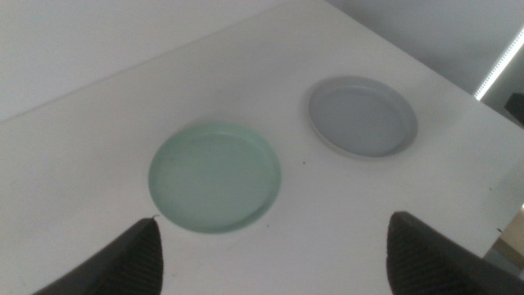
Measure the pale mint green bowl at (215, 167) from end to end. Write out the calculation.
Real size: about 19.2 cm
Opposite edges: (149, 177), (280, 177)
Apparent size = 280 - 149 = 131 px
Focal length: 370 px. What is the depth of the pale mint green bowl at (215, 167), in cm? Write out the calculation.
Distance = focal length * real size / apparent size = 370 * 19.2 / 131 = 54.2 cm
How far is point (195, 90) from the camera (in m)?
0.686
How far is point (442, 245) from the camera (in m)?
0.093
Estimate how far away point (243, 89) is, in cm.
69.5
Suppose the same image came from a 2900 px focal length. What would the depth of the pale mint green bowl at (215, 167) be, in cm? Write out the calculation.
Distance = focal length * real size / apparent size = 2900 * 19.2 / 131 = 425.0 cm
